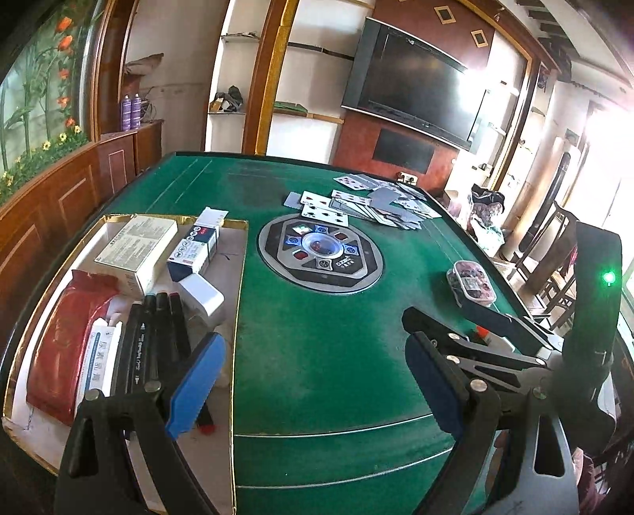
**Question:** When you look at this photo, can you tell me which of the two, the point at <438, 259> or the point at <479, 284>, is positioned farther away from the camera that took it?
**Answer:** point at <438, 259>

**Question:** How far is the point at <470, 132> away from the point at <479, 284> in millimetres? Leave out the unit.
**Answer:** 1874

**Question:** Which is the more faraway one, the point at <303, 63> or the point at <470, 132>?
**Answer:** point at <470, 132>

**Question:** Find the distance between the point at <255, 451> and the camera. Use millimetres. Leave out the unit.
**Answer:** 145

**Question:** Please report the distance between the lens and the point at <234, 391>. Use millimetres. Leave out the unit.
**Answer:** 181

**Question:** Check whether the distance from the camera to the point at <321, 160> is below 800 mm.
**Answer:** no

